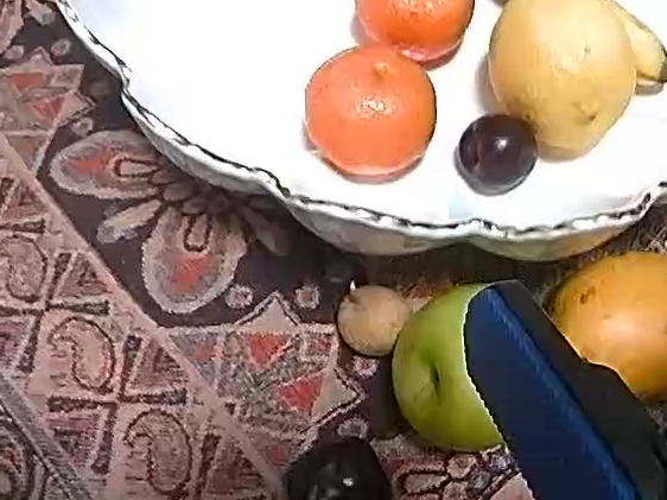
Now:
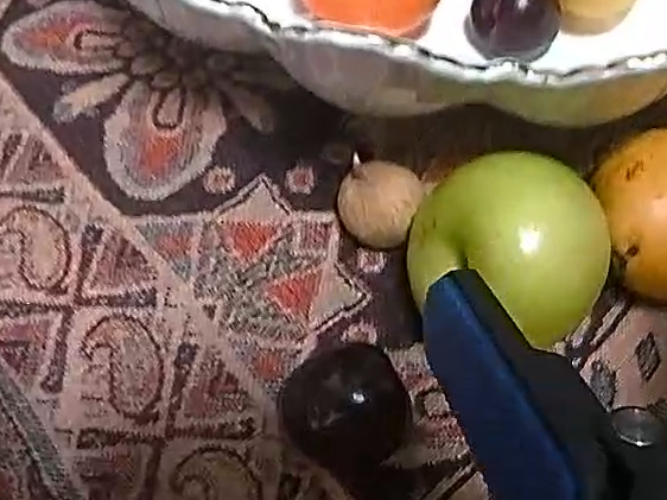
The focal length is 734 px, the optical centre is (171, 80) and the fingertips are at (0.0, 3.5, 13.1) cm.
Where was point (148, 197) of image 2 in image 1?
[180, 311]
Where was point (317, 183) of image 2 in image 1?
[321, 300]
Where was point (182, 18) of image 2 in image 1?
[207, 173]
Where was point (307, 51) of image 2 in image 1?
[311, 213]
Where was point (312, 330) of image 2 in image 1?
[314, 424]
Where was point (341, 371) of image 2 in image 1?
[336, 460]
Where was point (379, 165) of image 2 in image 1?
[372, 290]
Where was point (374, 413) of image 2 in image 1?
[361, 494]
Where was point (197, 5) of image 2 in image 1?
[220, 170]
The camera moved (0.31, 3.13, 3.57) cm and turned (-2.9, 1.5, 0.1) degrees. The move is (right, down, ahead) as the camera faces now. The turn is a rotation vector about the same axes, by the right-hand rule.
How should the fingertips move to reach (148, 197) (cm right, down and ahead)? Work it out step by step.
In image 1: (180, 311)
Lens distortion: too large to triangulate
Depth by eye ~ 20.0 cm
Right of the camera = (x - centre x) * depth / focal length = (148 - 171) * 20.0 / 734 = -0.6 cm
Down from the camera = (y - centre y) * depth / focal length = (197 - 80) * 20.0 / 734 = 3.2 cm
Offset = (right, down, depth) - fingertips = (-0.6, 3.2, 20.0) - (0.0, 3.5, 13.1) = (-0.6, -0.3, 6.9) cm
Between the fingers? no
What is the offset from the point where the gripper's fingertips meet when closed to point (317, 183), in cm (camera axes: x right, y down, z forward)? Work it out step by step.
In image 1: (321, 300)
Lens distortion: too large to triangulate
Depth by eye ~ 19.7 cm
Right of the camera = (x - centre x) * depth / focal length = (317 - 171) * 19.7 / 734 = 3.9 cm
Down from the camera = (y - centre y) * depth / focal length = (183 - 80) * 19.7 / 734 = 2.8 cm
Offset = (right, down, depth) - fingertips = (3.9, 2.8, 19.7) - (0.0, 3.5, 13.1) = (3.9, -0.7, 6.6) cm
Between the fingers? no
